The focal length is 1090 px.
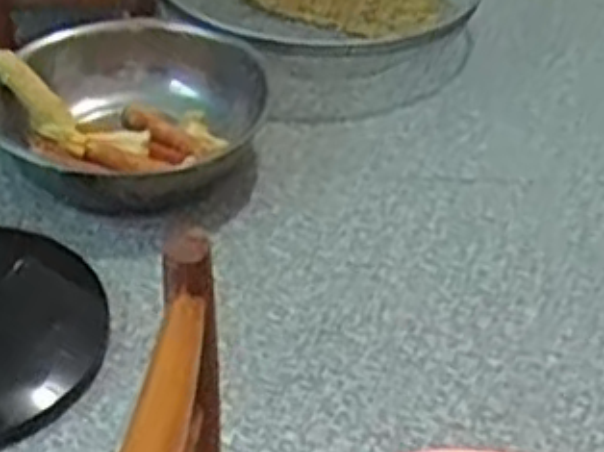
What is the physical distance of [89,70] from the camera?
1451 mm

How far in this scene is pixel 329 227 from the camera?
1.351 metres

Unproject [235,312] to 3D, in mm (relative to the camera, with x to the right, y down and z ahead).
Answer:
(-74, 97, 1216)

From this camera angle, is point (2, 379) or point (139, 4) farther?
point (139, 4)

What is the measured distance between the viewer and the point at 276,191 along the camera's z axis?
139.6 cm

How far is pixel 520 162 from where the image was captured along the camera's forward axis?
1.448 m

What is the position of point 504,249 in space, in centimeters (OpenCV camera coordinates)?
(23.9, 2.9, 133.6)

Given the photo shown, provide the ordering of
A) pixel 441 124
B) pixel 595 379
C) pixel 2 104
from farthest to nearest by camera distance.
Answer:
pixel 441 124 > pixel 2 104 > pixel 595 379

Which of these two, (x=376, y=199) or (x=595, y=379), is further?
(x=376, y=199)

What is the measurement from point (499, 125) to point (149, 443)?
3.278 ft

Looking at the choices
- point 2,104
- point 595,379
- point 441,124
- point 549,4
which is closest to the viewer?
point 595,379

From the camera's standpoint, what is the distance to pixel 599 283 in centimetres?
129.6

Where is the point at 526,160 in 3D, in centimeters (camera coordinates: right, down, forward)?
(28.5, -8.3, 145.5)

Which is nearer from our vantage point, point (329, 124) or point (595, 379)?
point (595, 379)

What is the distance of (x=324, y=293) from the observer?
125.3 centimetres

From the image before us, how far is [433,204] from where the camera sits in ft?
4.557

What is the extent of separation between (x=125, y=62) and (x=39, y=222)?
27.3 centimetres

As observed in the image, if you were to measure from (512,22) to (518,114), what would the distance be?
0.252 metres

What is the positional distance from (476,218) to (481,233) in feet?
0.083

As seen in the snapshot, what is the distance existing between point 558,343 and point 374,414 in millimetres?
235

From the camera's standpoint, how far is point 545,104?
1.565 metres

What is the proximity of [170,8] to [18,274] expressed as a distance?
472mm

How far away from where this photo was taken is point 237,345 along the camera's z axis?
1178mm
